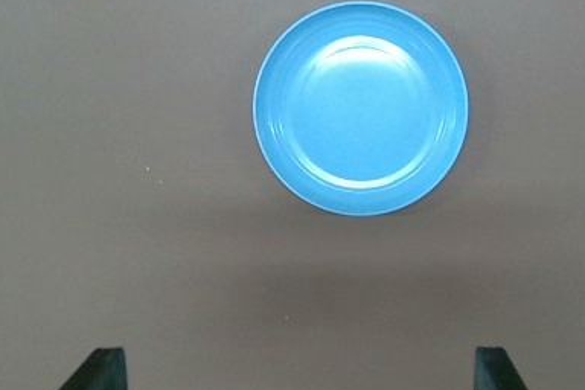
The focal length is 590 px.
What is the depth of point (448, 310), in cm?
58.4
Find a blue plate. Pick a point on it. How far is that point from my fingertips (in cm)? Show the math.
Where the fingertips would meet: pixel (302, 360), depth ~ 16.4 cm
Blue plate: pixel (360, 92), depth ~ 56.0 cm
Ahead = object depth - fingertip depth = 56.0 - 16.4 = 39.6 cm
Right of the fingertips ~ 3.0 cm
Down from the fingertips ~ -10.5 cm
Straight-line distance = sqrt(ahead**2 + right**2 + down**2) = sqrt(39.6**2 + 3.0**2 + (-10.5)**2) = 41.1 cm
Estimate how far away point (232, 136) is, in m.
0.574
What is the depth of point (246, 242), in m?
0.584
